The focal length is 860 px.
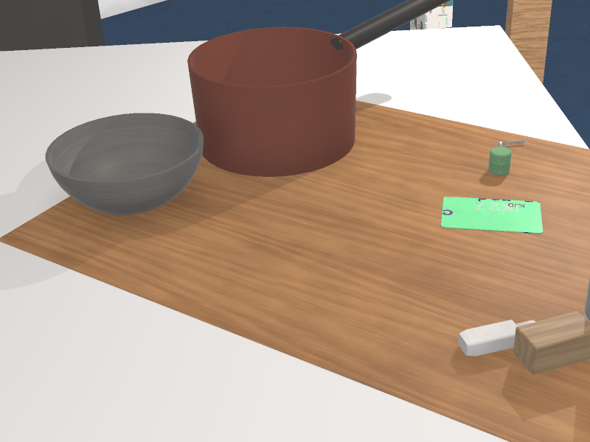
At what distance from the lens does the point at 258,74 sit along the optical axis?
0.96 meters

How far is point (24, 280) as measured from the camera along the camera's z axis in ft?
2.32

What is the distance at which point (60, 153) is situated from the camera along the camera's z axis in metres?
0.81

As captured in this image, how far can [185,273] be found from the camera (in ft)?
2.31

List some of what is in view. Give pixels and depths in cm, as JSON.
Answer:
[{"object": "plug", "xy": [489, 338], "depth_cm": 59.8}, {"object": "card", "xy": [492, 214], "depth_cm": 76.2}, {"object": "pot", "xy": [284, 113], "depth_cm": 80.6}, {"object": "cylinder", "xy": [499, 160], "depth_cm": 81.5}]

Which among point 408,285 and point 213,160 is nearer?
point 408,285

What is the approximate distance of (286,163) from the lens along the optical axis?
2.740 ft

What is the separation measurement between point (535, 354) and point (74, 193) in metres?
0.41

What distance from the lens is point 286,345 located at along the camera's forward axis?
2.036ft

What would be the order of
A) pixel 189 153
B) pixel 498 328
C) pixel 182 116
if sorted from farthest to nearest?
pixel 182 116, pixel 189 153, pixel 498 328

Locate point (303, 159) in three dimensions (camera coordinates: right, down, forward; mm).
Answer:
(8, -60, 838)

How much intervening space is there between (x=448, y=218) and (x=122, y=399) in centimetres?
33.2

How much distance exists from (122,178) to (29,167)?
11.3 cm

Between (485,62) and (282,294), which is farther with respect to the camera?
(485,62)

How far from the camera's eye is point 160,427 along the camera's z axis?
55.6 centimetres

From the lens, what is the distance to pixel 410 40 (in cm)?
115.8

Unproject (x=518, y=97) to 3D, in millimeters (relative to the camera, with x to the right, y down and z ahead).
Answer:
(254, -141, 981)

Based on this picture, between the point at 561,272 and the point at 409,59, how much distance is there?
48.9 centimetres
